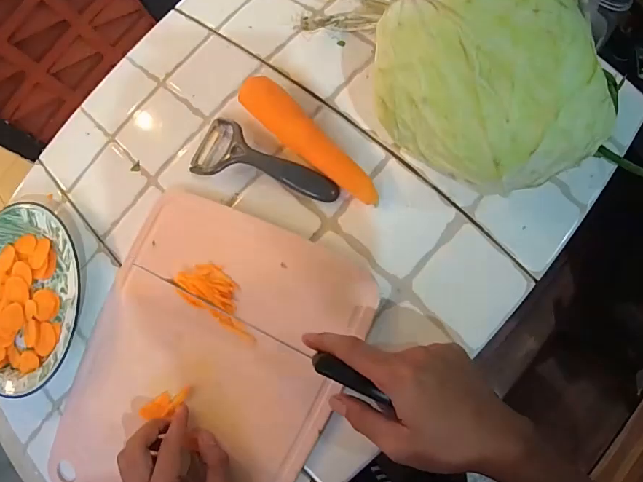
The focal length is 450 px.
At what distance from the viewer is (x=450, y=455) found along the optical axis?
26.0cm

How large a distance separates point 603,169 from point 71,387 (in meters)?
0.564

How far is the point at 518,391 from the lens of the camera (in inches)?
47.31

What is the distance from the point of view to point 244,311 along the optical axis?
1.213ft

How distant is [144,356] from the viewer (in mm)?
374

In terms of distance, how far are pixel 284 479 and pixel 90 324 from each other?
0.240m

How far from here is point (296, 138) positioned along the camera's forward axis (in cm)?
38.8

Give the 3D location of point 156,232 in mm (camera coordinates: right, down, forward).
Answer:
(-154, -9, 402)

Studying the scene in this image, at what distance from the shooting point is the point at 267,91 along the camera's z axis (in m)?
0.397

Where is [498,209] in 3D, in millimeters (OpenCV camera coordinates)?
(154, -29, 368)

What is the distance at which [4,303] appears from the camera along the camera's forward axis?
406 millimetres

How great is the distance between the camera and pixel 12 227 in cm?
42.4

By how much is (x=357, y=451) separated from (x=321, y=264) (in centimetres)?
16.3

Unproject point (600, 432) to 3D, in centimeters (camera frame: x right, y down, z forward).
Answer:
(97.4, 60.6, 120.1)

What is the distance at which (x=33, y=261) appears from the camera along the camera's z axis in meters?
0.417
